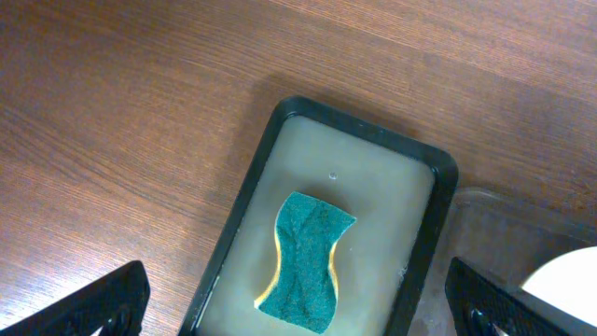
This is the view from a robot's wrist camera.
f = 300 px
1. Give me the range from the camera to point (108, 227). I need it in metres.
approximately 0.316 metres
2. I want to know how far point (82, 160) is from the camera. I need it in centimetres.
approximately 33.0 centimetres
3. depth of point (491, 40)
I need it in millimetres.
approximately 354 millimetres
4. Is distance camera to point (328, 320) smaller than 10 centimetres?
no
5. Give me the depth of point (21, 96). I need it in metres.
approximately 0.343 metres
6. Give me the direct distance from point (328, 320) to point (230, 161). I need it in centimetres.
approximately 18.5 centimetres
